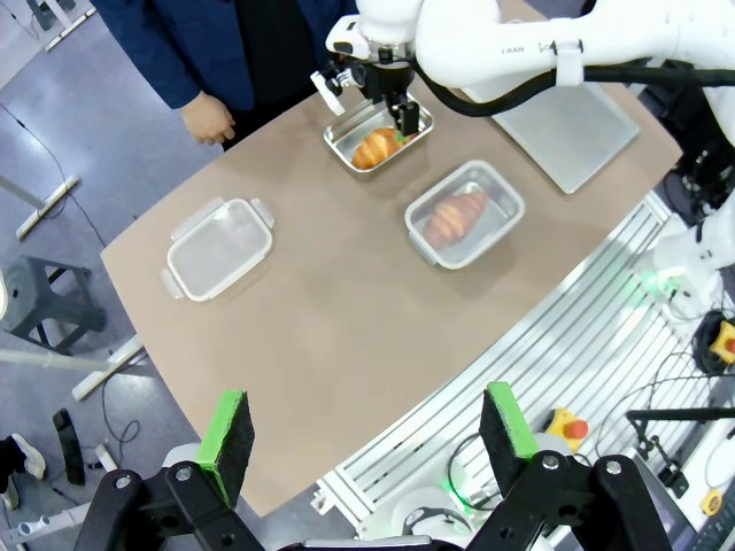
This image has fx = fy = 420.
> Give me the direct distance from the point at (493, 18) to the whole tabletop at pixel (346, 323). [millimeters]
Just about 504 mm.
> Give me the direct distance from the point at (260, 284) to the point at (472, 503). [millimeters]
Just about 581 mm.
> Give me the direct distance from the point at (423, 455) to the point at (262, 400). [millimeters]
Just about 335 mm.
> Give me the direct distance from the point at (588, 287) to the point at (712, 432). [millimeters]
Just about 502 mm.
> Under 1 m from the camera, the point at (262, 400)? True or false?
True.
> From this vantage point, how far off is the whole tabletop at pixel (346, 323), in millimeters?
Somewhere near 691 mm.
